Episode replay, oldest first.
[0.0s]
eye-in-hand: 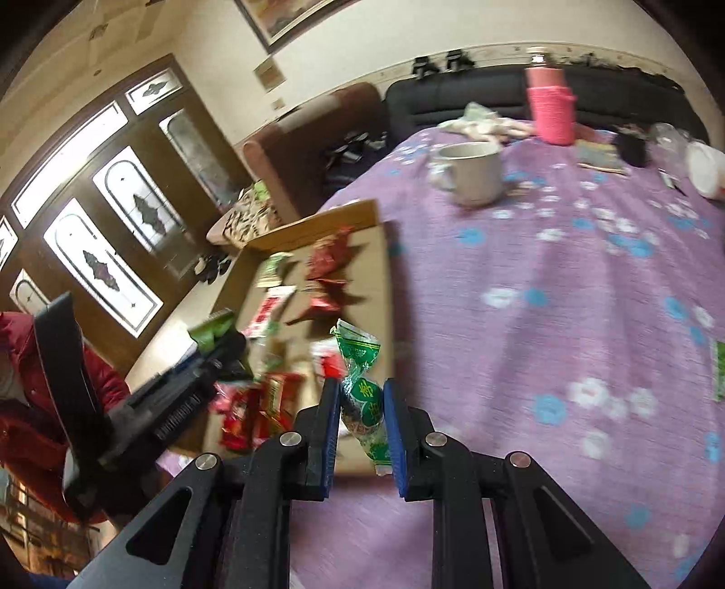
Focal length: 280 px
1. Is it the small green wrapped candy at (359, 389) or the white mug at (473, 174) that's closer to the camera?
That's the small green wrapped candy.
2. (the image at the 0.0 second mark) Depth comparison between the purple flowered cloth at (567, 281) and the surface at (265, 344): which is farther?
The surface at (265, 344) is the more distant one.
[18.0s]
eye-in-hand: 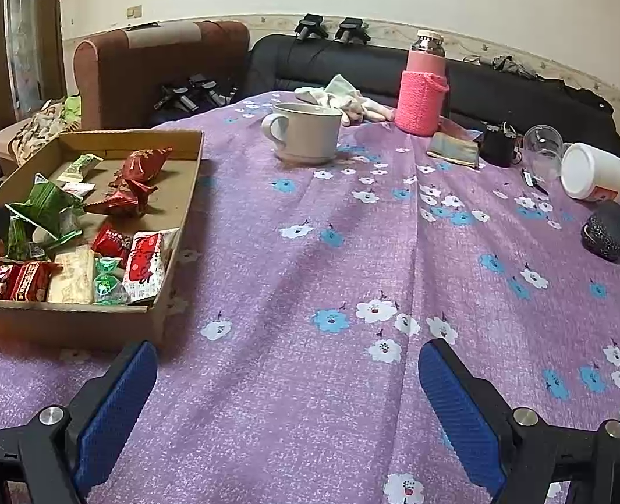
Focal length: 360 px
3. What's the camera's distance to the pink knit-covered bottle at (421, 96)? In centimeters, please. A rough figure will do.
It's 54 cm away.
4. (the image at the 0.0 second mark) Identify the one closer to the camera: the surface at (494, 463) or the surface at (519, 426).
That would be the surface at (494, 463).
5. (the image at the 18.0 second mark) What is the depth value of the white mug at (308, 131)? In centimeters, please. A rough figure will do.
39 cm from the camera.
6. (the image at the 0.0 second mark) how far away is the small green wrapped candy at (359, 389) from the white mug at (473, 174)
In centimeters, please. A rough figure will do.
Somewhere around 26 cm.
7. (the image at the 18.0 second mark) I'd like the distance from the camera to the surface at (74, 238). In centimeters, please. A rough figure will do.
Around 24 cm.
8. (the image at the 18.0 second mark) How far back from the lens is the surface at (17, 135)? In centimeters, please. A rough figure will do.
The camera is 158 cm from the surface at (17, 135).
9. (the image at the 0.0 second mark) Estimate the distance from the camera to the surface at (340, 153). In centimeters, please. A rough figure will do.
That's 127 cm.
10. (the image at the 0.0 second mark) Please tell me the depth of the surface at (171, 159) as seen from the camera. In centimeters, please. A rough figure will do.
Close to 212 cm.
